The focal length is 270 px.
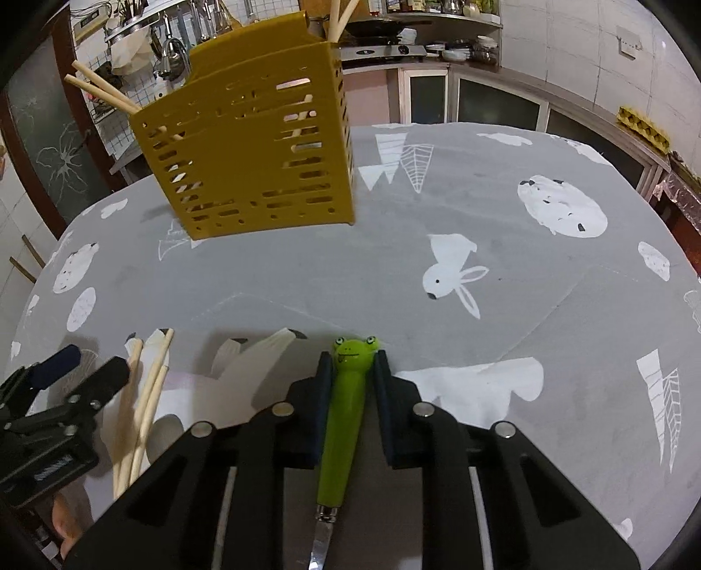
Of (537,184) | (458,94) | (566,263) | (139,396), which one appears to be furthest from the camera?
(458,94)

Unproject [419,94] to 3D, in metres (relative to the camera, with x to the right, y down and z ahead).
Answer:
(0.323, -0.919, 1.011)

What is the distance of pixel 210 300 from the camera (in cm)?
16.7

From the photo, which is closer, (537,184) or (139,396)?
(139,396)

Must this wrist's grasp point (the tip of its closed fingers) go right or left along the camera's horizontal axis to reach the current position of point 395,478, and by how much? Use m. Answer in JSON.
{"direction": "right", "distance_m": 0.018}

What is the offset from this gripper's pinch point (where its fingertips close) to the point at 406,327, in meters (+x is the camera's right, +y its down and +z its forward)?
(0.028, -0.016, 0.010)

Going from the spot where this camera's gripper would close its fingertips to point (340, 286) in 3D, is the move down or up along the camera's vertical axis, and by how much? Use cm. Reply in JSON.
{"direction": "up", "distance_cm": 3.7}

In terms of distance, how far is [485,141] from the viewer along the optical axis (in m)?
0.257

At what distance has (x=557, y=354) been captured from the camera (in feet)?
0.376

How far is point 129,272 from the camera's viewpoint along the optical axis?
0.199m

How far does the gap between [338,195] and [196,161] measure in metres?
0.107

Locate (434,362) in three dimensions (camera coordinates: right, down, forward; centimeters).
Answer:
(4.1, 3.7, 12.6)

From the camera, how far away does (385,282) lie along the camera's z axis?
0.159 meters

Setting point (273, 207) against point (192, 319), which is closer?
point (192, 319)

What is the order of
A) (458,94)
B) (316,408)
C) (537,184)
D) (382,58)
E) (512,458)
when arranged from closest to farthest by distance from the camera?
1. (512,458)
2. (316,408)
3. (537,184)
4. (382,58)
5. (458,94)

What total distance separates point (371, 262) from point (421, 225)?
0.050 m

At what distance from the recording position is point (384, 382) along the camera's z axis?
0.096 metres

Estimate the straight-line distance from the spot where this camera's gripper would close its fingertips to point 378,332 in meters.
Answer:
0.022

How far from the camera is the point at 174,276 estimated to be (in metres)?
0.187

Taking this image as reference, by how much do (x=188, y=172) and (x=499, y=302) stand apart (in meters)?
0.227

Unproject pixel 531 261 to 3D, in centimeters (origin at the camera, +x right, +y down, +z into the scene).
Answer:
(12.3, -1.8, 15.4)

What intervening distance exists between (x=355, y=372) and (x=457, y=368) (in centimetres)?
5.1

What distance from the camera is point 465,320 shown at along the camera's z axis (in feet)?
0.449

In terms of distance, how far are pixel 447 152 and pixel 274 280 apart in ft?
0.712

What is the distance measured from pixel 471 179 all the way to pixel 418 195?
0.192 feet

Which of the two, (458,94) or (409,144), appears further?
(458,94)

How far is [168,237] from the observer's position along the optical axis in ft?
0.719
